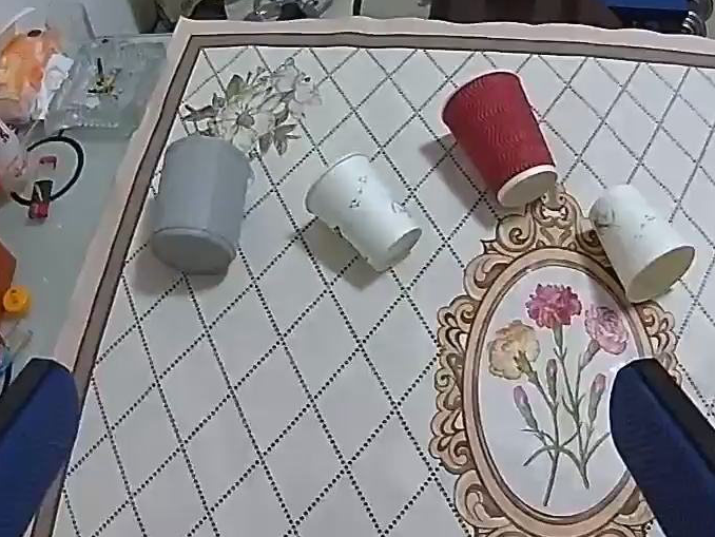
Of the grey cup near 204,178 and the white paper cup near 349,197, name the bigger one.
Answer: the grey cup
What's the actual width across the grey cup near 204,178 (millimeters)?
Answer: approx. 82 millimeters
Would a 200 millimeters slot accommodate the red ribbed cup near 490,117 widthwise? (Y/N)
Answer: Y
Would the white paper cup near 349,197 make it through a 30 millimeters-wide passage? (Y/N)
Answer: N
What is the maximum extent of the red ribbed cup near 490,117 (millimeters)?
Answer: approx. 125 millimeters
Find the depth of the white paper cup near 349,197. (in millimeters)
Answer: approx. 557 millimeters
